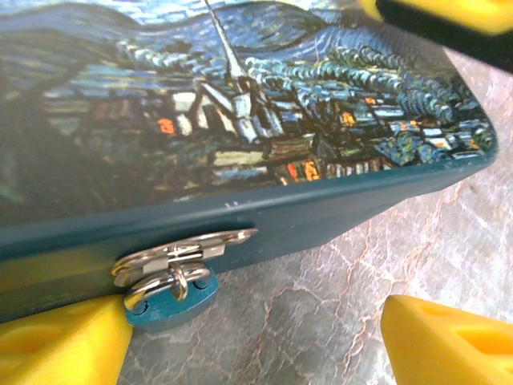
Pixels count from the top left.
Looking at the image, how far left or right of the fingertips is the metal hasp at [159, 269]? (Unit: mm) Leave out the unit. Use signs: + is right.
-21

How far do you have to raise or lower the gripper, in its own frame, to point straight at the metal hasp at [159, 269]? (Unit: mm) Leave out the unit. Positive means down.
-27

